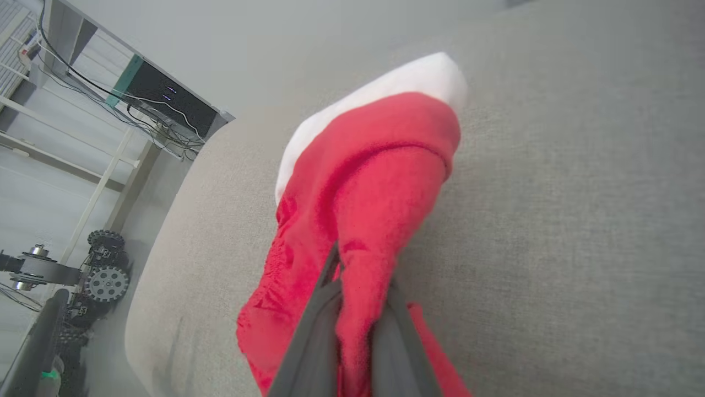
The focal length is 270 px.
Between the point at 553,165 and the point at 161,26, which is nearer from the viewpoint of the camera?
the point at 553,165

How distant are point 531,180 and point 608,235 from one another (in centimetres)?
4.5

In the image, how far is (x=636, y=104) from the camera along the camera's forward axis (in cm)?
13.2

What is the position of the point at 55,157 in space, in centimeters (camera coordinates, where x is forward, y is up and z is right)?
(171.6, 43.1, -197.2)

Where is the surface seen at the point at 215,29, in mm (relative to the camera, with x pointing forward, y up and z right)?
(658, 478, -340)

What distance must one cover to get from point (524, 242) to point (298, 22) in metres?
0.667

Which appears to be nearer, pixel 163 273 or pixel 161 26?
pixel 163 273

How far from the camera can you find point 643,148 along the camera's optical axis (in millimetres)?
124

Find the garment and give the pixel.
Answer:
(375, 181)

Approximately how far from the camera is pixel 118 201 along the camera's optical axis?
193.5 centimetres

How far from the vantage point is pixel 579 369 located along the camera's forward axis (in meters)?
0.111

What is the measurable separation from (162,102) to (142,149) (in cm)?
99.0

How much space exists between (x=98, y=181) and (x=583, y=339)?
2.607 meters

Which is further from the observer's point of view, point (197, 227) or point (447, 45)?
point (197, 227)

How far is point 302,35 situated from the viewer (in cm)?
61.5

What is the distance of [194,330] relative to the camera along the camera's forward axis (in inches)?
12.50

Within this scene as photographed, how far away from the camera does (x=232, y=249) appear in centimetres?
32.5

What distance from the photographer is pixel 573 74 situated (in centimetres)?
16.0
